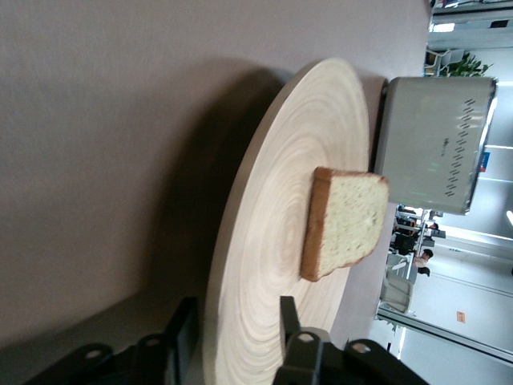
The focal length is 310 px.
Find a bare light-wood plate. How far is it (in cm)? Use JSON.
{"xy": [314, 126], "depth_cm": 24.9}
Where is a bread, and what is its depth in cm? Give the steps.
Pixel: (348, 200)
Endpoints: (339, 266), (353, 172)
Apparent span = √((353 - 339)² + (266 - 172)²) = 95 px
Actual span ≈ 10.1 cm
Depth = focal length · actual span / apparent span = 310 · 10.1 / 95 = 33.0 cm
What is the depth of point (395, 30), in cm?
59.0
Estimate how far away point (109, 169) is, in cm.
13.2
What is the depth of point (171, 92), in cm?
15.3
